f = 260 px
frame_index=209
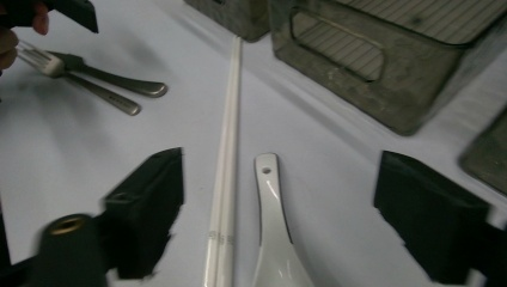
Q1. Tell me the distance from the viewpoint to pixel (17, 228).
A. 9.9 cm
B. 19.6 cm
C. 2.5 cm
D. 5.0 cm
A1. B

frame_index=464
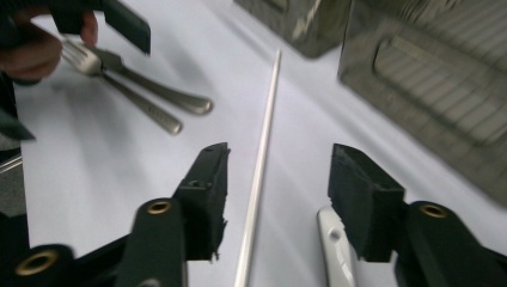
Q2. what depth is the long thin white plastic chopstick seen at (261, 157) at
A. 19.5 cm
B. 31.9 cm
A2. A

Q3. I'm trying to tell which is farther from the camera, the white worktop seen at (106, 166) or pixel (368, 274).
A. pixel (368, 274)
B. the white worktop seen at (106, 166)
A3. B

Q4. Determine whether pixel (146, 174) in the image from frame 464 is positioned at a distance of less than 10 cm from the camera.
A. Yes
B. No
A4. B

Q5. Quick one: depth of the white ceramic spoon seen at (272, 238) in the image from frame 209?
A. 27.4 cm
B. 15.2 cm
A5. B

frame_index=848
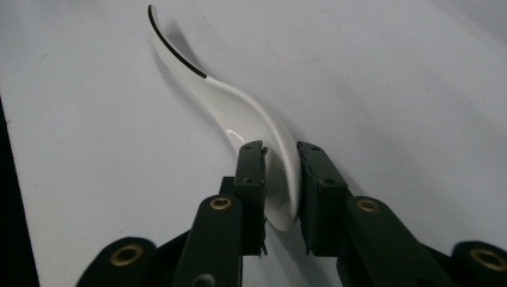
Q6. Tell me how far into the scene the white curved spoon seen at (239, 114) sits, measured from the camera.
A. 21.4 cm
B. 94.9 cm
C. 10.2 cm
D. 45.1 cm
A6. C

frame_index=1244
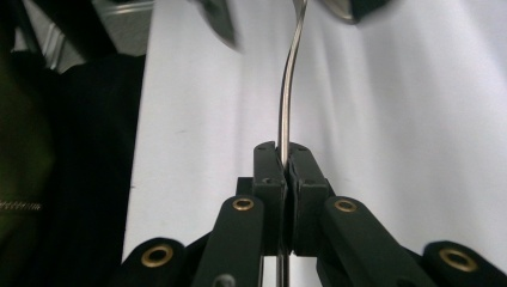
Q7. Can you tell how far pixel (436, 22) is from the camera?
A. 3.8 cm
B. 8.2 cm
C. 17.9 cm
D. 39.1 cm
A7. C

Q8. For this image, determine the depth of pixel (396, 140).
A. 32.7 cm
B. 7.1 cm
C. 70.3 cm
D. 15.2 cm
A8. D

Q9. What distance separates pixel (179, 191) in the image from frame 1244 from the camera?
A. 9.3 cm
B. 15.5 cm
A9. B

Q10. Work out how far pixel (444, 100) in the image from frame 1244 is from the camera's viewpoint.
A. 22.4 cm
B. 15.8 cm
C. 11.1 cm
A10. B

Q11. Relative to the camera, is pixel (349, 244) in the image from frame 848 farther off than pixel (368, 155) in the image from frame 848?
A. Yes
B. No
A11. B

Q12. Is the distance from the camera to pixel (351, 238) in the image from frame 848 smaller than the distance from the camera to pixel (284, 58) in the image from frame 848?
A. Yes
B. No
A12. A

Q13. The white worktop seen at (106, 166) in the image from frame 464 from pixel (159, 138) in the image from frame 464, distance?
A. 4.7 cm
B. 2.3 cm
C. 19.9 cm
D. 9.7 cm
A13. A

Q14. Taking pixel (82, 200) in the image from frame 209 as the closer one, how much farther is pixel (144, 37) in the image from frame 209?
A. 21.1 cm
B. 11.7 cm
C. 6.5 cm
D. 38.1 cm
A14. B

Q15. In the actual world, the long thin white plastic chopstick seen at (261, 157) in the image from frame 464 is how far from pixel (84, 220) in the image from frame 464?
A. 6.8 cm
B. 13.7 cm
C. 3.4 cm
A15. B

